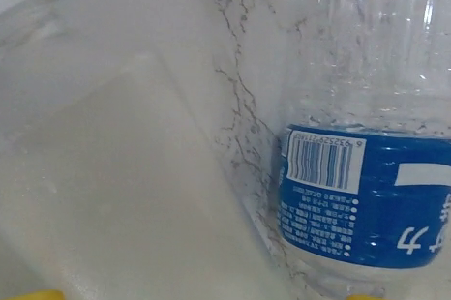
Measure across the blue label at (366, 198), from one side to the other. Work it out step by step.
True size ≈ 4.6 cm
Edges: (359, 265), (374, 130)
Size in the image = √((374 − 359)² + (265 − 130)²) = 136 px
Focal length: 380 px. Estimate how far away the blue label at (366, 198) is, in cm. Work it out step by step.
Depth = focal length × true size ÷ size in the image = 380 × 4.6 ÷ 136 = 12.9 cm
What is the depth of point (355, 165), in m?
0.124
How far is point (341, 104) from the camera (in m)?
0.137
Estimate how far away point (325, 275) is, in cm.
14.9
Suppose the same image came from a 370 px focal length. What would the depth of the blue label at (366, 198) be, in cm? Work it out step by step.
Depth = focal length × true size ÷ size in the image = 370 × 4.6 ÷ 136 = 12.5 cm
